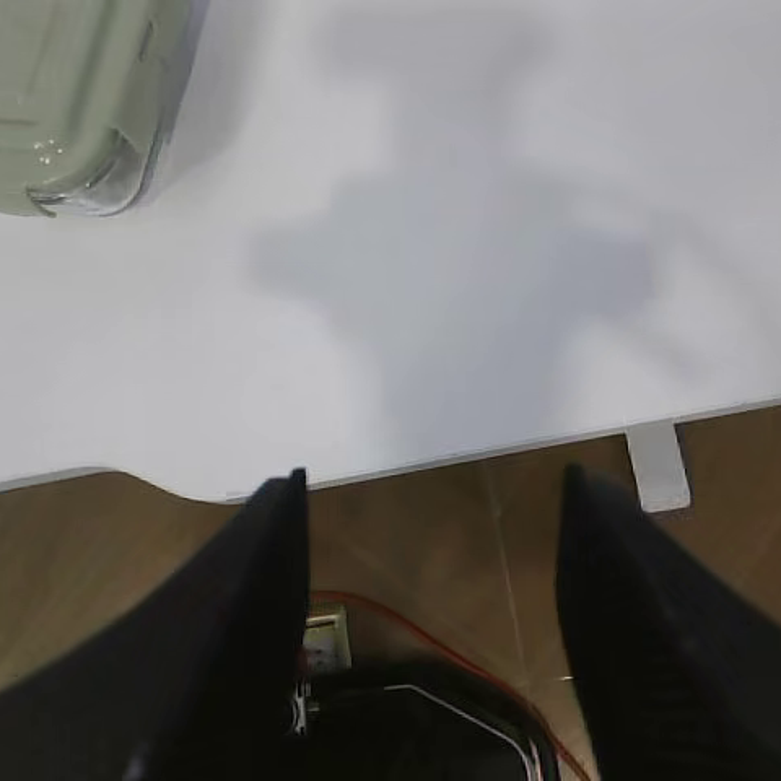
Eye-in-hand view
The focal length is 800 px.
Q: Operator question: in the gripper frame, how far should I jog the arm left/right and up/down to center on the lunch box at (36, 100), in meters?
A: Move 0.148 m left and 0.036 m up.
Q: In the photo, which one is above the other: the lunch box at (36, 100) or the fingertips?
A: In the photo, the lunch box at (36, 100) is above the fingertips.
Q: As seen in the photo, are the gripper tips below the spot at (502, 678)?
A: No.
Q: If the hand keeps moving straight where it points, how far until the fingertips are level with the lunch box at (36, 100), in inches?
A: Approximately 9.0 in.
